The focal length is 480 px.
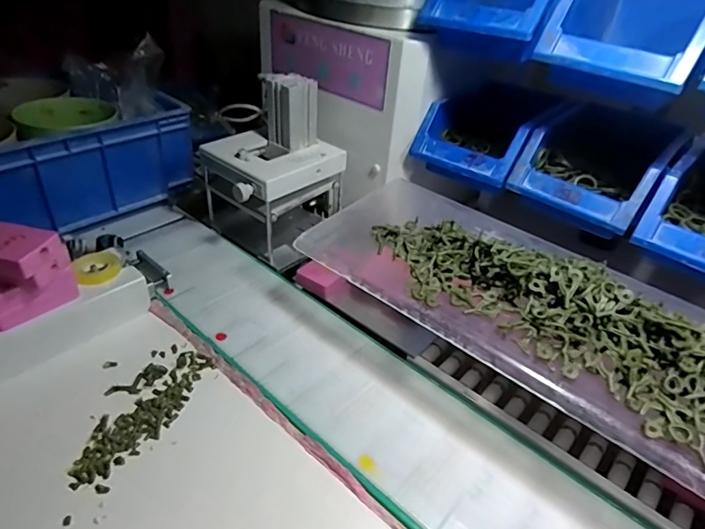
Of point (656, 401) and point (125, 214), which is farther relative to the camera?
point (125, 214)

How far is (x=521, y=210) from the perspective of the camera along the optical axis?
71.2 centimetres

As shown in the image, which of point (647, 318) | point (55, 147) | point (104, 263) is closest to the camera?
point (647, 318)

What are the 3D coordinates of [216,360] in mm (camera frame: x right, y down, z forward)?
(-129, 90, 456)

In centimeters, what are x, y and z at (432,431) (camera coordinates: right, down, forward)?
(6.7, 14.0, 40.4)

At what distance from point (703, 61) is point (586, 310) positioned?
0.670ft

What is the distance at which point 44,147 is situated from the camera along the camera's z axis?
531mm

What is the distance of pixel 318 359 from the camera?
1.507 ft

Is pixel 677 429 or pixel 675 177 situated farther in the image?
pixel 675 177

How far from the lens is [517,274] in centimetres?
38.1

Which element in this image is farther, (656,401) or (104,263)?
(104,263)

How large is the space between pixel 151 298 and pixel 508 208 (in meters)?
0.506

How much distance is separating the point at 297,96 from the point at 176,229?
23.5 cm

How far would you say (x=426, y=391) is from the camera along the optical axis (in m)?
0.435

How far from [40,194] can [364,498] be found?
1.664 feet

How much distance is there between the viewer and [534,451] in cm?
39.8

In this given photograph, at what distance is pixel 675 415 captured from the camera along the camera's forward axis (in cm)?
30.7

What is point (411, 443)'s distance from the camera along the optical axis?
1.293 feet

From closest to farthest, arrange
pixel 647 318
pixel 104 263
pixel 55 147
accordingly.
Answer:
pixel 647 318 → pixel 104 263 → pixel 55 147

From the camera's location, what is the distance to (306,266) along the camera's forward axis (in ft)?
1.820

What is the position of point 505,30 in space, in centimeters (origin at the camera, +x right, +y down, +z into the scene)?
(13.8, -21.0, 43.2)

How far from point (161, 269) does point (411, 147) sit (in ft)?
1.025

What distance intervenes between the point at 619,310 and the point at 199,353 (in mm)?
362
